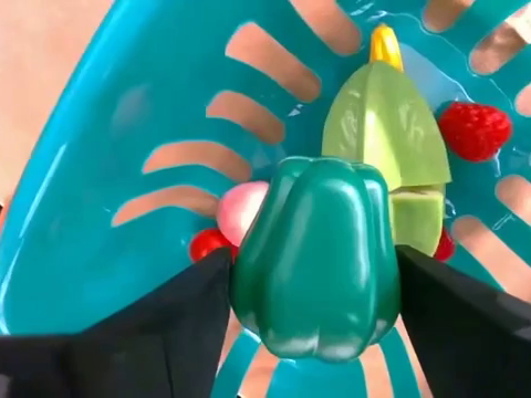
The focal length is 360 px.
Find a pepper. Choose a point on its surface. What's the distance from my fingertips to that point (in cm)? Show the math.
Where the fingertips would meet: at (317, 260), depth ~ 10.9 cm
Pepper: at (314, 286), depth ~ 8.6 cm
Ahead = object depth - fingertip depth = 8.6 - 10.9 = -2.3 cm
Right of the fingertips ~ -0.3 cm
Down from the fingertips ~ 0.3 cm
Straight-line distance = sqrt(ahead**2 + right**2 + down**2) = sqrt((-2.3)**2 + (-0.3)**2 + 0.3**2) = 2.3 cm
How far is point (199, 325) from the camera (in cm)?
7.4
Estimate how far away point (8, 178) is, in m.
0.21
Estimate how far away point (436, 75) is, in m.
0.16
